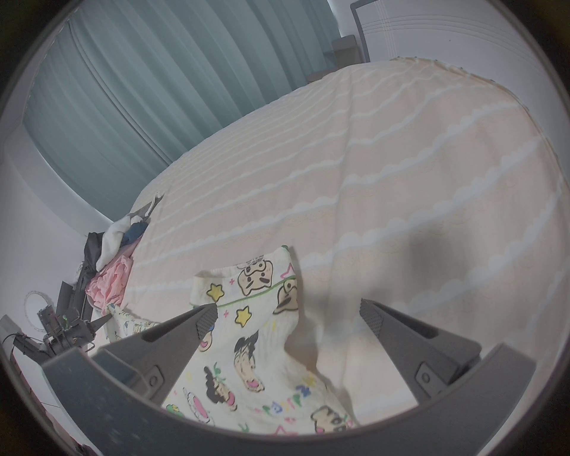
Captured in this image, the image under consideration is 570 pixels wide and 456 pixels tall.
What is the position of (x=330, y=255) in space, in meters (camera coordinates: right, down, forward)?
(0.049, 0.029, 0.158)

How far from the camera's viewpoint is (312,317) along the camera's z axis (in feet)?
0.44

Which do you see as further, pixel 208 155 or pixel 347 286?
pixel 208 155

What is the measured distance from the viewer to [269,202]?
0.24 metres

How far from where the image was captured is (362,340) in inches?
4.11

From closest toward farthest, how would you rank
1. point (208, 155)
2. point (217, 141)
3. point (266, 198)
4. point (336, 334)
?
point (336, 334) < point (266, 198) < point (208, 155) < point (217, 141)

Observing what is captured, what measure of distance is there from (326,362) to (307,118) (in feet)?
1.62

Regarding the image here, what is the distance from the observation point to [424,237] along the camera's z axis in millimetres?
117

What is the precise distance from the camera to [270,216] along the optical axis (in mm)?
227

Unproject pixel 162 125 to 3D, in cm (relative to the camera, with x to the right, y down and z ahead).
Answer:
(-101.0, -85.0, 90.8)

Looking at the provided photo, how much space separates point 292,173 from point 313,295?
200 millimetres

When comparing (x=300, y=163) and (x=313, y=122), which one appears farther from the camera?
(x=313, y=122)

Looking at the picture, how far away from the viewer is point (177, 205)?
1.385 feet

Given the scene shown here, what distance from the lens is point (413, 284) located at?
10.6cm

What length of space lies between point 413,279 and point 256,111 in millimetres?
974

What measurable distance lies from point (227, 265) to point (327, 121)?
1.184ft

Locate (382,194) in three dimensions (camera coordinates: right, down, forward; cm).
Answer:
(11.4, -3.9, 15.9)

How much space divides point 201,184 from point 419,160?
1.670 ft

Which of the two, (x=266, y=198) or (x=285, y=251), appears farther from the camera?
(x=266, y=198)

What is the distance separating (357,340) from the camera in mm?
106

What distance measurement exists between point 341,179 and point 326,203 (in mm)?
43

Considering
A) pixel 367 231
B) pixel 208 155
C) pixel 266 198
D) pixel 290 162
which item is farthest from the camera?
pixel 208 155

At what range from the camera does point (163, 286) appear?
0.810 ft
